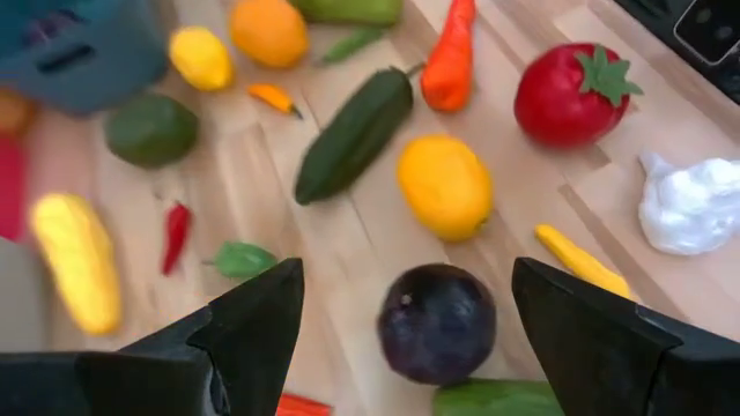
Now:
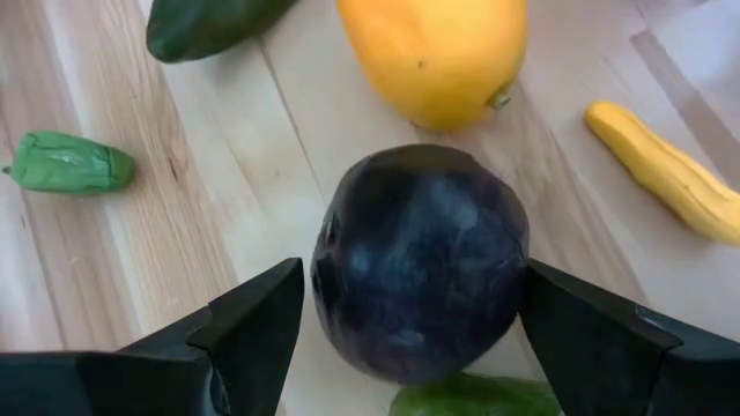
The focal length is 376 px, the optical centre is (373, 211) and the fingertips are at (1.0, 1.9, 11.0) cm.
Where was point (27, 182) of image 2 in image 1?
[224, 270]
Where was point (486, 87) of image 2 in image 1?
[474, 221]
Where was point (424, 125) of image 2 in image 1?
[444, 239]
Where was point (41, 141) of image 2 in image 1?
[233, 247]
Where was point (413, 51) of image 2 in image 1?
[437, 206]
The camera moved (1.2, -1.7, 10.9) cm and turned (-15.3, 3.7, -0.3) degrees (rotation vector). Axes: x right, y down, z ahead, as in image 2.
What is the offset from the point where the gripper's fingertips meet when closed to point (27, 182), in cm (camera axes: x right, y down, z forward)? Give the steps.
In image 1: (224, 270)
Lens distortion: small
Without the rotation = (224, 270) rotated by (15.3, -3.7, 0.3) degrees = (196, 168)
Shift in x = 196 - 27 = 169 px
Pixels from centre = 196 - 373 = -177 px
Depth = (focal length * move right - pixels from centre * move ahead) / shift = (376 * 1.2 - (-177) * 10.9) / 169 = (451.2 - (-1929.3)) / 169 = 2380.5 / 169 = 14.1 cm
Right of the camera: about -13.2 cm
Down from the camera: about -1.1 cm
From the fingertips = (right, down, depth) - fingertips = (-13.2, -1.1, 14.1) - (1.0, 1.9, 11.0) = (-14.2, -3.0, 3.1) cm
Would closing now pinch that exact spot? no
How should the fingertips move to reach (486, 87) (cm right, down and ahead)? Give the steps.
In image 1: (474, 221)
Lens distortion: small
Without the rotation = (474, 221) rotated by (15.3, -3.7, 0.3) degrees = (451, 120)
Shift in x = 451 - 486 = -35 px
Pixels from centre = 451 - 373 = 78 px
Depth = (focal length * move right - pixels from centre * move ahead) / shift = (376 * 1.2 - 78 * 10.9) / (-35) = (451.2 - 850.2) / (-35) = -399 / (-35) = 11.4 cm
Right of the camera = (x - centre x) * depth / focal length = (486 - 373) * 11.4 / 376 = 3.4 cm
Down from the camera = (y - centre y) * depth / focal length = (87 - 211) * 11.4 / 376 = -3.8 cm
From the fingertips = (right, down, depth) - fingertips = (3.4, -3.8, 11.4) - (1.0, 1.9, 11.0) = (2.4, -5.7, 0.4) cm
Would closing now pinch that exact spot? no
